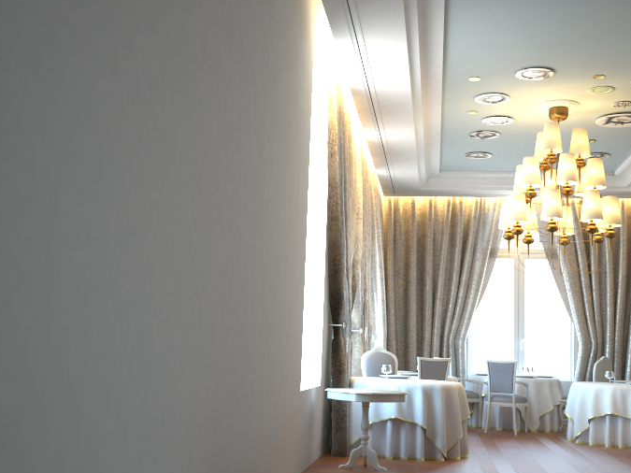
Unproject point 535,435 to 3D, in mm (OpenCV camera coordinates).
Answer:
(3316, 3000, 12538)

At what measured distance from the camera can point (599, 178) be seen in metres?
10.0

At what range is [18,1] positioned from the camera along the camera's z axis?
2388 mm

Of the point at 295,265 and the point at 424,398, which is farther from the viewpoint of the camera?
the point at 424,398

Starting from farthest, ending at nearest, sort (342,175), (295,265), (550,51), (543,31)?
(342,175)
(550,51)
(543,31)
(295,265)

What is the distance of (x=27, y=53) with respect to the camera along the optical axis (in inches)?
96.3

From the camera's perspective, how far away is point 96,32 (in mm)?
2943

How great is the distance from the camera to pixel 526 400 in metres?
12.9

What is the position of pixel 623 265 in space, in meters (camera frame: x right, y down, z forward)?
(5.47, 0.51, 14.79)

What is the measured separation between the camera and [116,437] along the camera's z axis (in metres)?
3.18

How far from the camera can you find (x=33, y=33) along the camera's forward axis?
2479 mm

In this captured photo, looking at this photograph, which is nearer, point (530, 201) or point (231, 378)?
point (231, 378)

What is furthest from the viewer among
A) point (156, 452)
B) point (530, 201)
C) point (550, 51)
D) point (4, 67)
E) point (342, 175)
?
point (530, 201)

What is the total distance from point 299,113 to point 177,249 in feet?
11.8

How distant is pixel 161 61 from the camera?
363cm

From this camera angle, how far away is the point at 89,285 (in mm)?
2908

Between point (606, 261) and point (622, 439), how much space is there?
4443mm

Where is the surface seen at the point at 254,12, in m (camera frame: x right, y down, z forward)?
(-0.40, -1.47, 5.45)

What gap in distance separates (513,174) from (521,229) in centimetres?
451

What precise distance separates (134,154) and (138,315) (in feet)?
2.16

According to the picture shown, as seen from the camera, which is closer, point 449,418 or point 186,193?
point 186,193

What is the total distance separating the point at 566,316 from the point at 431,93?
22.7 ft

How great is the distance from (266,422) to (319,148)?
403 cm
